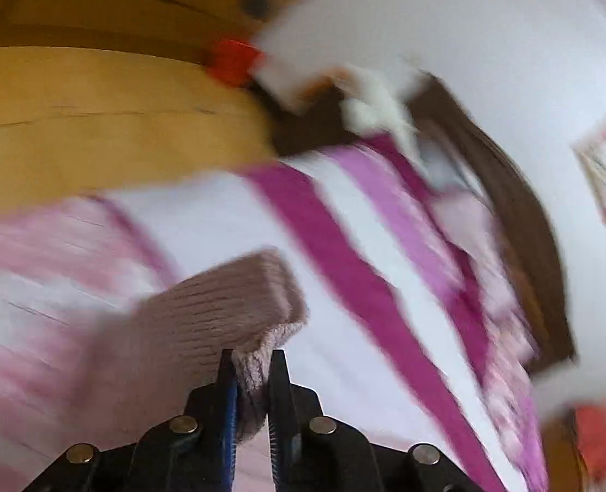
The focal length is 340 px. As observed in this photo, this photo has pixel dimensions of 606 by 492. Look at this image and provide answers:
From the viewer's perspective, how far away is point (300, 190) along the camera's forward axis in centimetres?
54.8

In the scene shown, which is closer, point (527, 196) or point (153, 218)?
point (153, 218)

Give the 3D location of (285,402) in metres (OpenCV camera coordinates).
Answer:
(-0.004, 0.043, 0.086)

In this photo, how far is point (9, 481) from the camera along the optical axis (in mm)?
84

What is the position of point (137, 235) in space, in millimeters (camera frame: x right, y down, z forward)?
(-130, -10, 244)

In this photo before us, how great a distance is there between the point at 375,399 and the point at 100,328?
312 mm

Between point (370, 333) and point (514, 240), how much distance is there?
1873mm

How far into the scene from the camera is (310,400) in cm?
8.9

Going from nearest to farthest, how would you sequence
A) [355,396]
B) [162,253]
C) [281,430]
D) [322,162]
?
[281,430] → [162,253] → [355,396] → [322,162]

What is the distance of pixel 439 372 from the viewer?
0.599 metres

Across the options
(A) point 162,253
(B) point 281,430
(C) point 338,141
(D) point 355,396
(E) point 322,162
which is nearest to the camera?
(B) point 281,430

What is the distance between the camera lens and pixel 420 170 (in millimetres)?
1720

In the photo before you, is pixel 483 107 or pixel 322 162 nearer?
pixel 322 162

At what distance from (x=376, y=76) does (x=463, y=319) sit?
1.472 metres

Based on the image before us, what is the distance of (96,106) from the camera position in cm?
100.8

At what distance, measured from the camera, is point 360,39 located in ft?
6.180

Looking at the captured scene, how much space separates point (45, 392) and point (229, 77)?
7.062 ft

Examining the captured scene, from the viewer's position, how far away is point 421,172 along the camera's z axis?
1727 millimetres

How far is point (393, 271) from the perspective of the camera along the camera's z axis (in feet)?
2.244

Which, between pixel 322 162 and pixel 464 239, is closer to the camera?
pixel 322 162

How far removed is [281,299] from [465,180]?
201.2cm

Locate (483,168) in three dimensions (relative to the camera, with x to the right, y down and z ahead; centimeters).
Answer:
(109.6, -48.2, 178.9)

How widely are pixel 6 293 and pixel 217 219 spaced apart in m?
0.220
